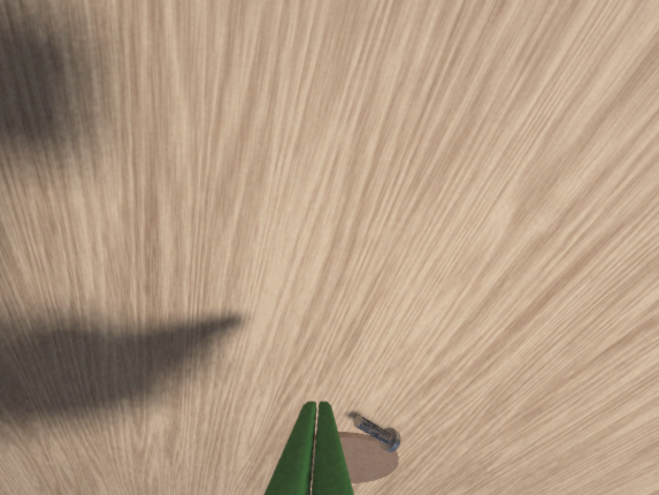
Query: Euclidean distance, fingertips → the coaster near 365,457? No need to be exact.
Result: around 191 millimeters
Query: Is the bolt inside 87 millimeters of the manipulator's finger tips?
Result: no
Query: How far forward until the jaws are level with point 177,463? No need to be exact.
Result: around 80 millimeters
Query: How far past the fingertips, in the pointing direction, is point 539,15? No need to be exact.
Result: around 54 millimeters
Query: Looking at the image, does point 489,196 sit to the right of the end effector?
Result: yes
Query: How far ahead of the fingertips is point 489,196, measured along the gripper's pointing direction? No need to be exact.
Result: around 58 millimeters
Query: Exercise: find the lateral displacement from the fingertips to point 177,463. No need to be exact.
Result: 135 millimeters to the left
